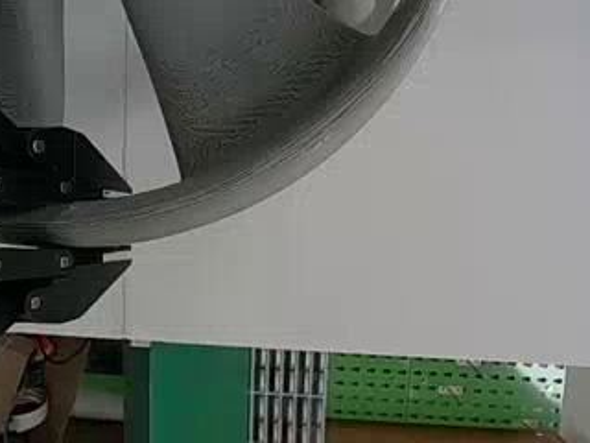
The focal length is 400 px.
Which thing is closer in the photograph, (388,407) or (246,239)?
(246,239)

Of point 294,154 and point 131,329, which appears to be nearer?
point 294,154

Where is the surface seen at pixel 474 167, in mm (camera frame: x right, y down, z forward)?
(164, -50, 364)

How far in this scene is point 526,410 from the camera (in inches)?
49.70

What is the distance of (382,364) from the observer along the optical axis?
50.16 inches

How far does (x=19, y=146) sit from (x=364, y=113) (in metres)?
0.100

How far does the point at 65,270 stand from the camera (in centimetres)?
11.4

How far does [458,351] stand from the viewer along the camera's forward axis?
1.240 feet

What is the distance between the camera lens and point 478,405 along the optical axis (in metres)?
1.268

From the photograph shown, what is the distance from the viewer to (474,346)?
1.236ft

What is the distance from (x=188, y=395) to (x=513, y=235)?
0.440 m

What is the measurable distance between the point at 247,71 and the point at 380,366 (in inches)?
50.44

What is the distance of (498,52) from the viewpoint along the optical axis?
0.355m

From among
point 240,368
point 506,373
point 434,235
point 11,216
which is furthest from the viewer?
point 506,373

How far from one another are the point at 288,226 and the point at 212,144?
24.2 centimetres

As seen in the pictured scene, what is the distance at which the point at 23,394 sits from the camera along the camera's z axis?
0.884 metres

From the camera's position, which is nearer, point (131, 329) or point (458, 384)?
point (131, 329)

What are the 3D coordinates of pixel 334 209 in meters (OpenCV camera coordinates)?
(0.037, -0.011, 0.373)

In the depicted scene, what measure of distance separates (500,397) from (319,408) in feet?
1.979

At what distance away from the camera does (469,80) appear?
0.358 m

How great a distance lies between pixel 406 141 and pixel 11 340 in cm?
79.3

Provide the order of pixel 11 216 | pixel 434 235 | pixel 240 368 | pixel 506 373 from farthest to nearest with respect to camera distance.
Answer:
pixel 506 373
pixel 240 368
pixel 434 235
pixel 11 216

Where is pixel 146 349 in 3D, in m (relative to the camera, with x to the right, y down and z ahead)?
(-0.150, 0.130, 0.399)
